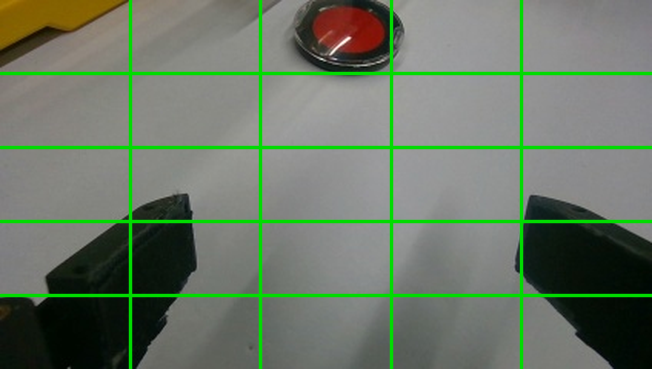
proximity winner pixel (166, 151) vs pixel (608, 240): Pixel (608, 240)
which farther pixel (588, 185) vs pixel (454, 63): Pixel (454, 63)
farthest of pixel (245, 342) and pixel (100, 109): Pixel (100, 109)
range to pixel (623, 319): 62 mm
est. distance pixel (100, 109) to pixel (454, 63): 186 mm
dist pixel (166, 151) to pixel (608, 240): 153 mm
